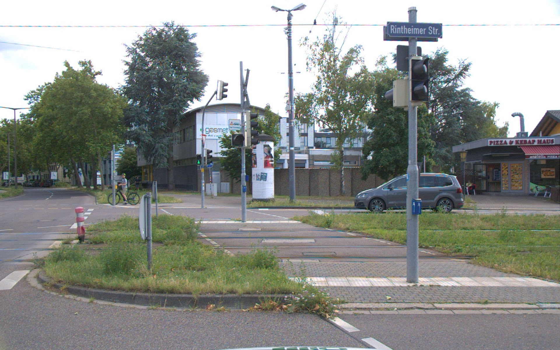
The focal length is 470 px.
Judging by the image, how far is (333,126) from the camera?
113 feet

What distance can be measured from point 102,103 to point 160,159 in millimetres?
8049

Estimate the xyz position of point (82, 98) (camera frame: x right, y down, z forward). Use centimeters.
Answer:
(-2007, -695, 4667)

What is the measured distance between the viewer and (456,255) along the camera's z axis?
9.10m

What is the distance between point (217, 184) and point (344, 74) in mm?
14345

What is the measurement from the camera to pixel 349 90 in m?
35.1

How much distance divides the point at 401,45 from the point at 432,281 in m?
3.18

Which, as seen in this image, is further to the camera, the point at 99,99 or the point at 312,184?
the point at 99,99

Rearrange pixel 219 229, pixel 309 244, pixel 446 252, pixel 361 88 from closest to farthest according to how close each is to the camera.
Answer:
1. pixel 446 252
2. pixel 309 244
3. pixel 219 229
4. pixel 361 88

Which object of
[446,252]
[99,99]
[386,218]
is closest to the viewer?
[446,252]

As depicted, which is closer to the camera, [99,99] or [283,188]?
[283,188]

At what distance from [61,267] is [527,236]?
10.3 metres

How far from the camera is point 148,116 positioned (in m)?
56.4

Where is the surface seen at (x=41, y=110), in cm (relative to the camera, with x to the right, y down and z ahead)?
(-3355, -814, 6489)

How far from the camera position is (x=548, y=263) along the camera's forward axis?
746 cm

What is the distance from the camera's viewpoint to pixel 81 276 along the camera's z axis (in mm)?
6282

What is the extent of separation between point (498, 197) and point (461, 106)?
27.3m

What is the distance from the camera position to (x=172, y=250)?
9615mm

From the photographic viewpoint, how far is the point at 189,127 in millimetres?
55054

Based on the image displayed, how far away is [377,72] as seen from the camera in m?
34.4

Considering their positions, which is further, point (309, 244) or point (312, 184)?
point (312, 184)

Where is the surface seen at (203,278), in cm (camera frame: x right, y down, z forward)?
(-104, 130, 603)

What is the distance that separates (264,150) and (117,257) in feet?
77.8
